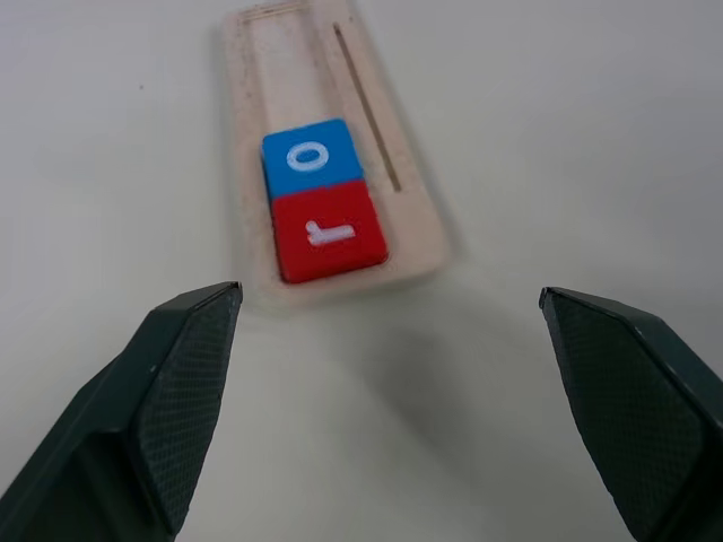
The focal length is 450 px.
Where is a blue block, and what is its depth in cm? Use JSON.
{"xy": [310, 157], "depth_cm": 15.0}
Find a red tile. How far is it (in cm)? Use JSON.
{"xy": [328, 228], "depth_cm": 13.5}
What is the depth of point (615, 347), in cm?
7.3
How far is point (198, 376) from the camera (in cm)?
7.4
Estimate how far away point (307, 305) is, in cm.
13.4
